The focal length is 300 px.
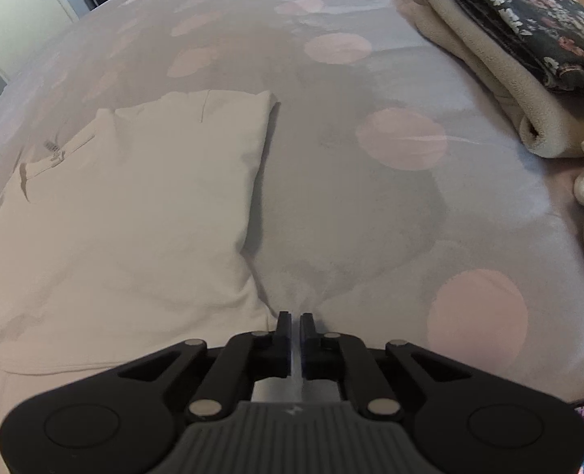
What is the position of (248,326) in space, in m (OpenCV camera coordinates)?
(-0.025, 0.052, 0.171)

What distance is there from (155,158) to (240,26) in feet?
0.812

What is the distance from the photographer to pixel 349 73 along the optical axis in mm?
259

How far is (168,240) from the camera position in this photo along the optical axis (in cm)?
20.4

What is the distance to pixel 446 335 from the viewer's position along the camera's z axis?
0.153 meters

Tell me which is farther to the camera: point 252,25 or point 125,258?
point 252,25

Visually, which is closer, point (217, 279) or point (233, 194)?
point (217, 279)

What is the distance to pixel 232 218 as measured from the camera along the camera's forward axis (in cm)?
19.8

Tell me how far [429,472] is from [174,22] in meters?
0.623

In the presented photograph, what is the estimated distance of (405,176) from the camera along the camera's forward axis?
0.659ft

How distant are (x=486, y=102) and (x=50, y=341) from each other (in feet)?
1.461

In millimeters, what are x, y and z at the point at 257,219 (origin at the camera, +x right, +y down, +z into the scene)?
(-23, -12, 207)

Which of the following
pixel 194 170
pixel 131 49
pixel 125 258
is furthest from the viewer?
pixel 131 49

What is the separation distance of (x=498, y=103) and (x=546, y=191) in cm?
10.0

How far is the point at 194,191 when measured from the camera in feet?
0.727

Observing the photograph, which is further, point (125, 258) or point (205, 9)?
point (205, 9)

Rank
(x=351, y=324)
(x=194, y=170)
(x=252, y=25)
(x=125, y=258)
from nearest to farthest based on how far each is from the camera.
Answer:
(x=351, y=324), (x=125, y=258), (x=194, y=170), (x=252, y=25)

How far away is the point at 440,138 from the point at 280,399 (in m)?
0.215

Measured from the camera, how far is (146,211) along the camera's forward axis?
221 millimetres

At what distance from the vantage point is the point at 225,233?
19.5 cm

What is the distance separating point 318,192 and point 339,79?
5.10 inches

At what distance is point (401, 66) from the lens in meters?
0.255

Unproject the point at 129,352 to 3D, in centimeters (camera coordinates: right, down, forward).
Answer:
(-11.1, 7.7, 17.5)
